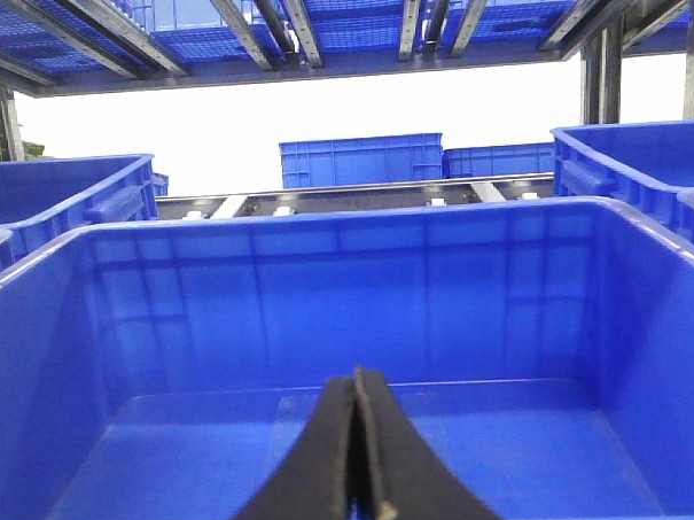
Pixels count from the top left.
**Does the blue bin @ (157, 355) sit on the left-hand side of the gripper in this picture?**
Yes

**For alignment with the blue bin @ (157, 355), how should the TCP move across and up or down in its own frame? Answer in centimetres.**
Move 16.7 centimetres left and 17.7 centimetres down.

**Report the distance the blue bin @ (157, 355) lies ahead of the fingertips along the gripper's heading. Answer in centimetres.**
Something like 33.4 centimetres.

